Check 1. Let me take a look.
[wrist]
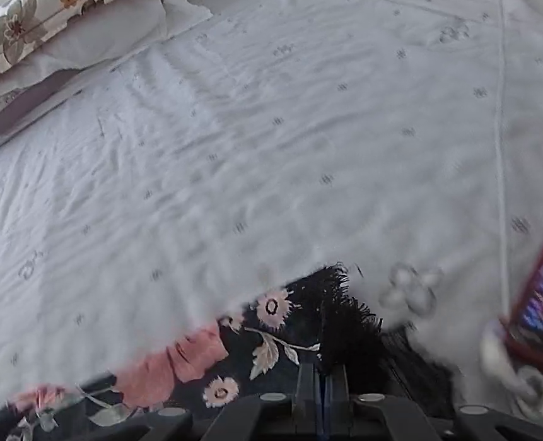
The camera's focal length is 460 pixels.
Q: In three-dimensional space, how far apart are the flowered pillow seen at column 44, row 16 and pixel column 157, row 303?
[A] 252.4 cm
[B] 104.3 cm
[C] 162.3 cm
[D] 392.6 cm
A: B
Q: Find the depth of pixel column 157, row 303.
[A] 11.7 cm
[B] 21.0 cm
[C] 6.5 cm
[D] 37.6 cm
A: D
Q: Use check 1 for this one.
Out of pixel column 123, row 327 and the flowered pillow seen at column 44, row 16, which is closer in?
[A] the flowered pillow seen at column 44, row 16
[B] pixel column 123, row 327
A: B
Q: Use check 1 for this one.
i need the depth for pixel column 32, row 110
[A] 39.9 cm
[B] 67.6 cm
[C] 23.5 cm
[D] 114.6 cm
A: D
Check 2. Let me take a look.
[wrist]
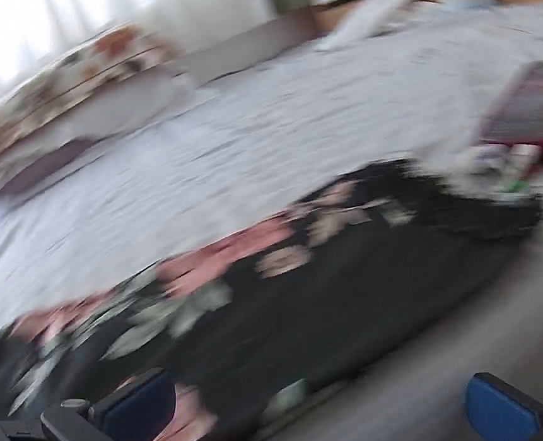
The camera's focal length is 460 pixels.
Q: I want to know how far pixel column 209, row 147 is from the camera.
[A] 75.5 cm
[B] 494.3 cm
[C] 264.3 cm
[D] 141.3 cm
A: A
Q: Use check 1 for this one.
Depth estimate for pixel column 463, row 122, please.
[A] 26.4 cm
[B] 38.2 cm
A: B
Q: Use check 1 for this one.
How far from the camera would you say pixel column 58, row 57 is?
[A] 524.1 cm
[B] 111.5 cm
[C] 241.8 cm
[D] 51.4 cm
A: B
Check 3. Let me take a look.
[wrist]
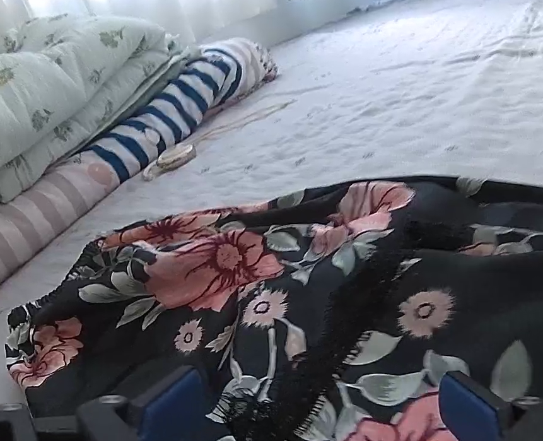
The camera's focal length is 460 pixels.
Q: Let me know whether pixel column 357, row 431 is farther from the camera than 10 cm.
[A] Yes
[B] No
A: A
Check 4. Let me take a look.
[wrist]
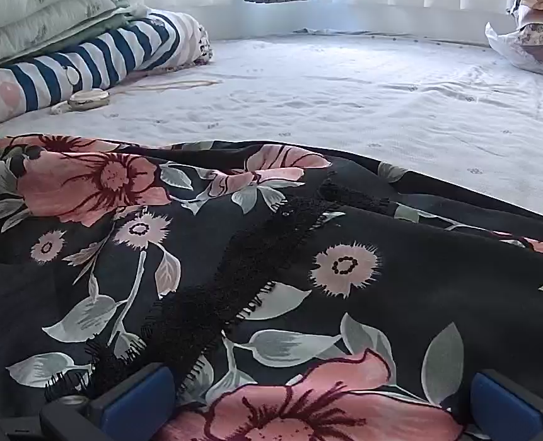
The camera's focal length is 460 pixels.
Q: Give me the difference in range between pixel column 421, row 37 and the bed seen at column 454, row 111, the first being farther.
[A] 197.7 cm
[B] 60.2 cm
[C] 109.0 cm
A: C
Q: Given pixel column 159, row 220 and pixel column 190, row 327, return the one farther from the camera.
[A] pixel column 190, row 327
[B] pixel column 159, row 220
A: B
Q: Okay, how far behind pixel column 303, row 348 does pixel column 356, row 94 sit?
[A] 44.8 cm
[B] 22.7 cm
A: A
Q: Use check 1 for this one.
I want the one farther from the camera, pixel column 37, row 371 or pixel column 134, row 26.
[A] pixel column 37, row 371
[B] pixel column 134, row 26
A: B
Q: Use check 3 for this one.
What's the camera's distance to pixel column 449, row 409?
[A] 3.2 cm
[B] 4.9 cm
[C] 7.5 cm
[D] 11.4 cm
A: D
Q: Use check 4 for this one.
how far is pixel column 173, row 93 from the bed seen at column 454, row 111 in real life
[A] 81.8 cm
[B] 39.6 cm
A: B
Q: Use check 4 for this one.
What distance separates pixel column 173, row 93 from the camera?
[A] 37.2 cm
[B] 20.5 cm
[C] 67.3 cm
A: C
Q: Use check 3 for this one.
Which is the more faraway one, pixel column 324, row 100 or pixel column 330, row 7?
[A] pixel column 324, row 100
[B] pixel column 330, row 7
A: B
